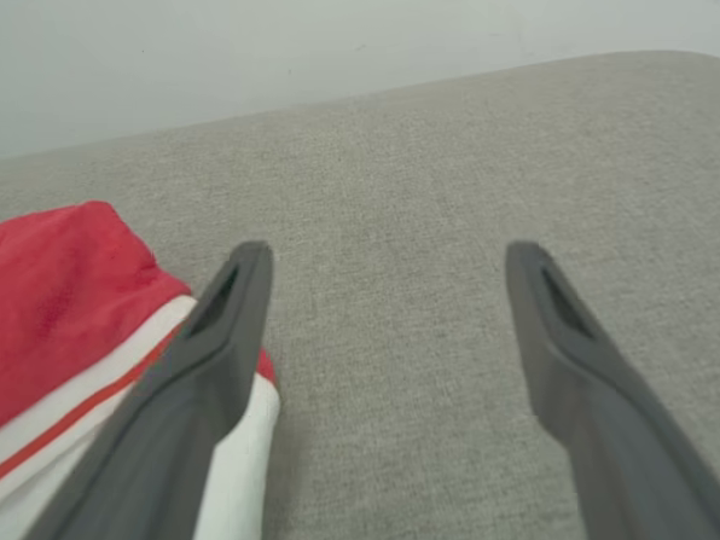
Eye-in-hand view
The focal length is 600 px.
[request] camera to pixel [652, 210] distance pls
No need to be exact.
[reply] 27 cm
[request] Is it pixel [596, 204] or pixel [601, 29] that's closer to the camera?
[reply] pixel [596, 204]
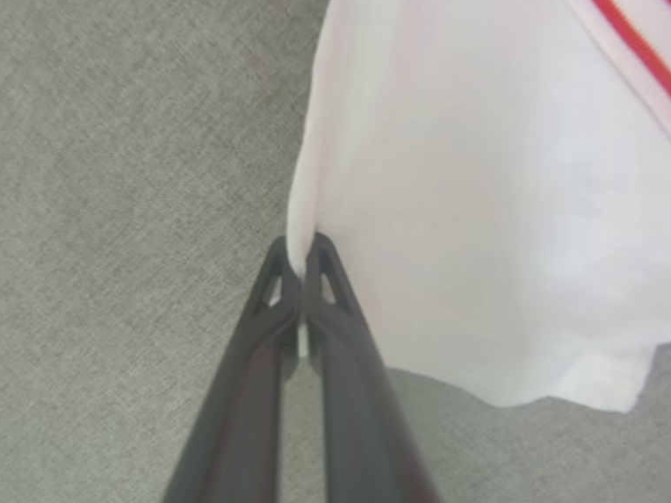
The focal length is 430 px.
[request] camera to pixel [522, 191] distance pls
No need to be exact.
[reply] 11 cm
[request] Is it pixel [119, 418] or pixel [670, 287] that's closer to the camera?
[reply] pixel [670, 287]
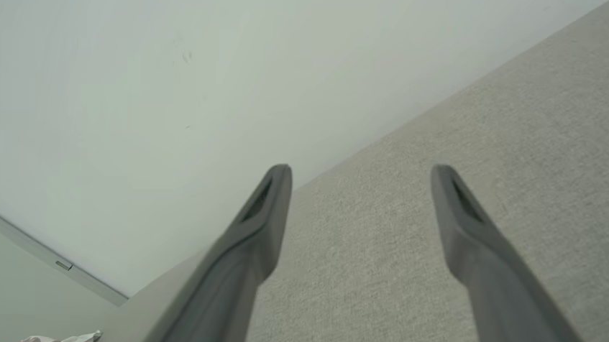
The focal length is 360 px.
[request] camera to pixel [303, 261] distance pls
No need to be exact.
[reply] 36 cm
[request] Is it pixel [296, 210] or pixel [23, 195] that's closer to the camera?
[reply] pixel [296, 210]
